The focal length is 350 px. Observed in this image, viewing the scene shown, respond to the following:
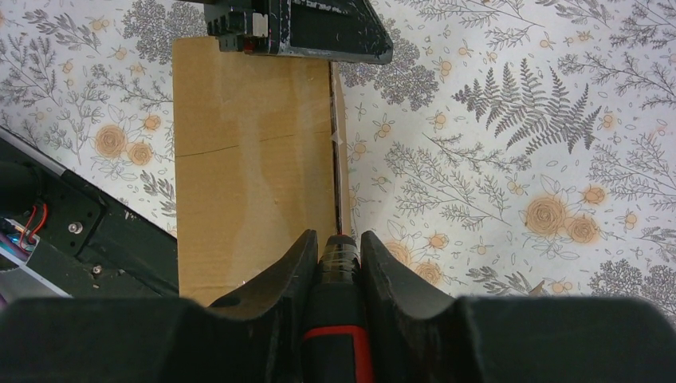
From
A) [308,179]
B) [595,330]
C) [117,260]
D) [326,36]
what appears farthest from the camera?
[117,260]

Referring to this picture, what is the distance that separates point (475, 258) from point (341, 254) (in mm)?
280

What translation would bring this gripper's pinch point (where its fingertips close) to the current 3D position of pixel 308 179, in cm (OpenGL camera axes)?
(-2.0, 2.8, -7.8)

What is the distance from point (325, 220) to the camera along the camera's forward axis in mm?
226

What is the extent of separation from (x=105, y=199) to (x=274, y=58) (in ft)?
1.016

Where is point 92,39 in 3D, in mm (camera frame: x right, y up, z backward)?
(-301, 189, -414)

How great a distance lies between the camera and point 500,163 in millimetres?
376

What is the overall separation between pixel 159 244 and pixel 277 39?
0.331 meters

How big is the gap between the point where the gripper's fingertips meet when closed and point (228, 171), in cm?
11.7

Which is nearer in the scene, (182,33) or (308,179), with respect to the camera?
(308,179)

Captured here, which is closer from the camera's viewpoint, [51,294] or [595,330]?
[595,330]

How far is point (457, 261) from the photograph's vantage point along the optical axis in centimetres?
37.6

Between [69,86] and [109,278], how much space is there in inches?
9.36

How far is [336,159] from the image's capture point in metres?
0.230

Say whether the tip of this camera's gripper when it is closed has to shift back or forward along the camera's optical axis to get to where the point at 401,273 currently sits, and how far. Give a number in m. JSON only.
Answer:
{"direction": "back", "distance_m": 0.055}

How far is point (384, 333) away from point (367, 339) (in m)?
0.023

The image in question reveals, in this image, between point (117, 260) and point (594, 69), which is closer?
point (594, 69)

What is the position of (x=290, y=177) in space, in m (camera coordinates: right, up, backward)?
(-0.034, 0.012, -0.228)

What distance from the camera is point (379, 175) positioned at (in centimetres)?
38.5

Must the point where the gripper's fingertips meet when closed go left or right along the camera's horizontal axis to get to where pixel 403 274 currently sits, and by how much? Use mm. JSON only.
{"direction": "right", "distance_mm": 18}

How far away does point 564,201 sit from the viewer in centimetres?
37.0

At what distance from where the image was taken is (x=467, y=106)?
1.246ft

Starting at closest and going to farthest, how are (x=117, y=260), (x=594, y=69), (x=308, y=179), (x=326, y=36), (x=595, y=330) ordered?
(x=595, y=330) < (x=326, y=36) < (x=308, y=179) < (x=594, y=69) < (x=117, y=260)

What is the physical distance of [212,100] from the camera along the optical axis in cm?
23.4

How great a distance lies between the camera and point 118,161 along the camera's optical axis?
0.407 meters

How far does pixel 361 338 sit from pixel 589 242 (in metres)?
0.377

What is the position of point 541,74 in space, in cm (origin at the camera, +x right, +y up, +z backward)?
(22.0, 13.2, -37.5)
